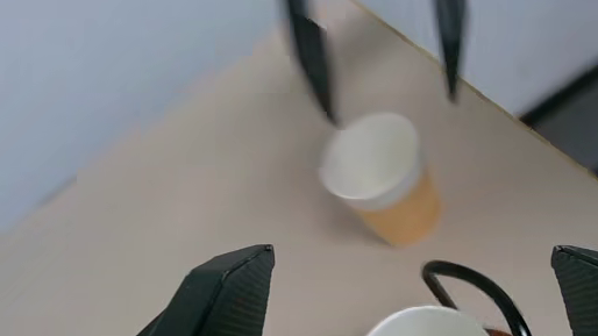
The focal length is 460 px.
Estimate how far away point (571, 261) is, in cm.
9.8
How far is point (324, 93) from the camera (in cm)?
23.9
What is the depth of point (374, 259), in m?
0.355
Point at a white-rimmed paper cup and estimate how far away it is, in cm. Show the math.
Location: (372, 168)
Endpoints: (357, 120), (399, 245)
Size in pixels = sqrt((399 - 357)^2 + (245 - 120)^2) = 132 px
Physical size: about 9.7 cm
Depth = focal length * physical size / size in pixels = 460 * 9.7 / 132 = 33.8 cm
